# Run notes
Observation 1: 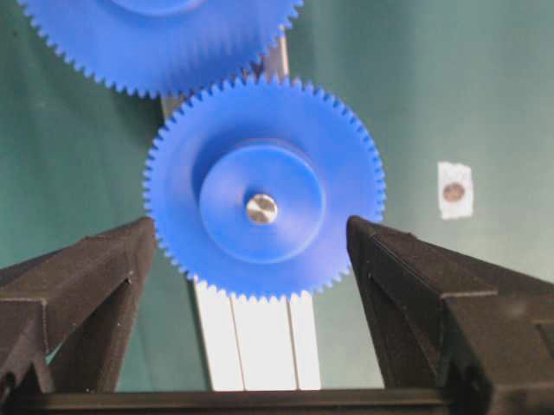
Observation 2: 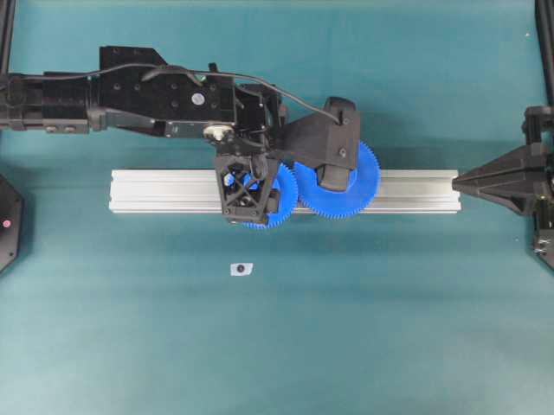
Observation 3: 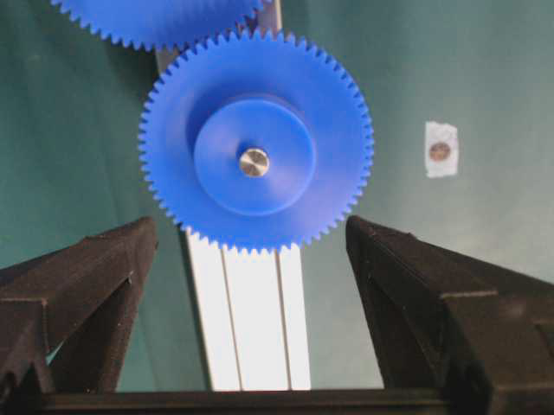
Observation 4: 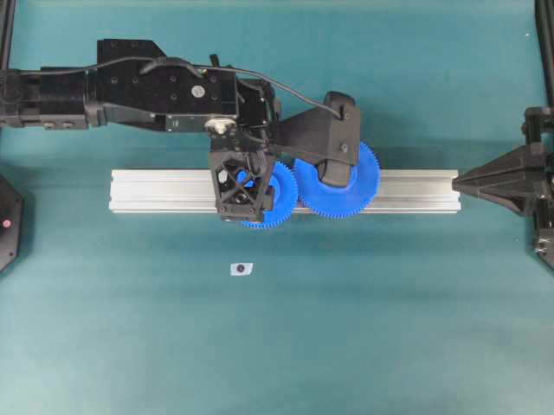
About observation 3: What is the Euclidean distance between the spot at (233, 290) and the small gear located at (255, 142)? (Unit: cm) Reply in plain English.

19.0 cm

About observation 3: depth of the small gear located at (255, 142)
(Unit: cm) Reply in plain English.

It's roughly 17.0 cm from the lens.

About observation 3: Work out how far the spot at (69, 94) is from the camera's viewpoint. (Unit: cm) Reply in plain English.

About 30.5 cm.

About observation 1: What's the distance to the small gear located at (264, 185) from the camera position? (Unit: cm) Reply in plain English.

16.8 cm from the camera.

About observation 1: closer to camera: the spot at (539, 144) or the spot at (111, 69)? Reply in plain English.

The spot at (111, 69) is closer.

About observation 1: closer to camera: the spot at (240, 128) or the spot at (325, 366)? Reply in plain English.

The spot at (240, 128) is the nearer one.

